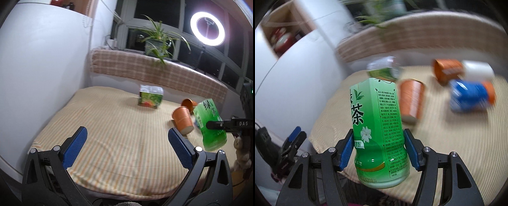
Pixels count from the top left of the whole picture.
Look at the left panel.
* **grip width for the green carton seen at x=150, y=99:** 0.098 m
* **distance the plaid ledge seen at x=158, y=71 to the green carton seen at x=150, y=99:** 0.185 m
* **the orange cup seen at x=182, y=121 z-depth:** 0.280 m
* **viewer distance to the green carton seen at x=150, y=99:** 0.387 m
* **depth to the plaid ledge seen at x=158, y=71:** 0.477 m
